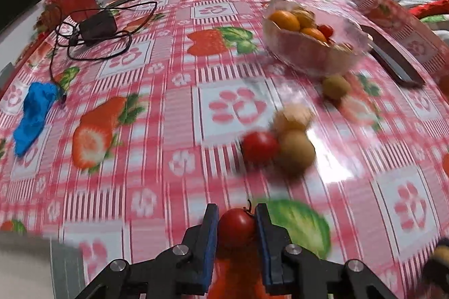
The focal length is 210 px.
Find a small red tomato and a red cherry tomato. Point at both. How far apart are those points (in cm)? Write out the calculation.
Small red tomato: at (260, 146), depth ≈ 13.2 cm
Red cherry tomato: at (236, 224), depth ≈ 10.4 cm
Difference in the image plane ≈ 4.5 cm
Depth difference = 13.2 - 10.4 = 2.8 cm
Distance = √(difference in the image plane² + depth difference²) = √(4.5² + 2.8²) = 5.3 cm
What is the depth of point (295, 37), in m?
0.154
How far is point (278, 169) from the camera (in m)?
0.143
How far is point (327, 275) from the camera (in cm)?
6.4
